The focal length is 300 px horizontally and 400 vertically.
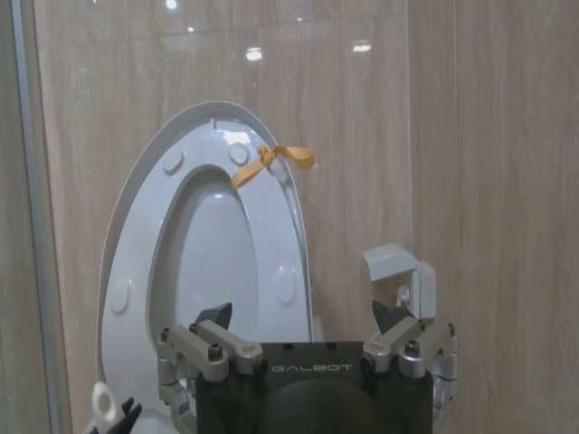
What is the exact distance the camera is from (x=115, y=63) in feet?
2.779

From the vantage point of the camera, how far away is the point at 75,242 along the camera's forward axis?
87.7 centimetres

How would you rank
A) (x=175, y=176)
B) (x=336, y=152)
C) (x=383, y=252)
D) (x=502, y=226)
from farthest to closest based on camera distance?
(x=336, y=152) → (x=383, y=252) → (x=175, y=176) → (x=502, y=226)

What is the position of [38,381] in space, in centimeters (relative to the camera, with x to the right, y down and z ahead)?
(-74.6, 35.8, 86.0)

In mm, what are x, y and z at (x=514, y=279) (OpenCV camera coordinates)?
(327, 66, 427)

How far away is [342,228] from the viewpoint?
827mm

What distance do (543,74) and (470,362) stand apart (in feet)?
1.256

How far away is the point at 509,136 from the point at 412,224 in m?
0.393

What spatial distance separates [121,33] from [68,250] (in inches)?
20.02

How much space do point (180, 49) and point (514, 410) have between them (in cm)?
95.6

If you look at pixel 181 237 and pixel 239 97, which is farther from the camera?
pixel 239 97

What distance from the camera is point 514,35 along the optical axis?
42.0cm

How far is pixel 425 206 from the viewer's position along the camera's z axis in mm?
725

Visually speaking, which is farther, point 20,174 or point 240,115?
point 20,174

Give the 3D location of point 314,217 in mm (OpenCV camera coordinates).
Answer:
(64, -5, 829)

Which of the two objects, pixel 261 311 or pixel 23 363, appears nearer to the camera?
pixel 261 311

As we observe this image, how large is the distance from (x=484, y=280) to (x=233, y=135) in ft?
1.597

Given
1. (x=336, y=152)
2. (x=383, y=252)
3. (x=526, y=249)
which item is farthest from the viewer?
(x=336, y=152)

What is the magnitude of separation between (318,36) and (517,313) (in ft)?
2.203

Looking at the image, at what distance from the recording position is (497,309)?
467 millimetres

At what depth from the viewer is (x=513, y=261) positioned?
42.8cm

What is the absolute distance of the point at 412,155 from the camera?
31.17 inches

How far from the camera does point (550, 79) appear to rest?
360 mm
